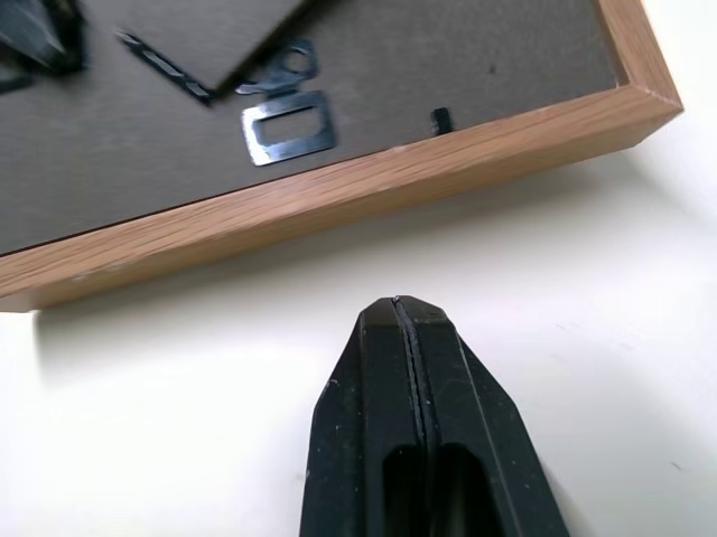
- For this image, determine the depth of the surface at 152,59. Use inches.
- The depth is 5 inches.
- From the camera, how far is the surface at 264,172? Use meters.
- Roughly 0.11 meters from the viewpoint.
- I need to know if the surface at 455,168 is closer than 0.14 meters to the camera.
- Yes.
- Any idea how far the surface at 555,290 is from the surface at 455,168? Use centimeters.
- It's about 4 centimeters.
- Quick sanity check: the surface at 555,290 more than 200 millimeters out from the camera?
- No.
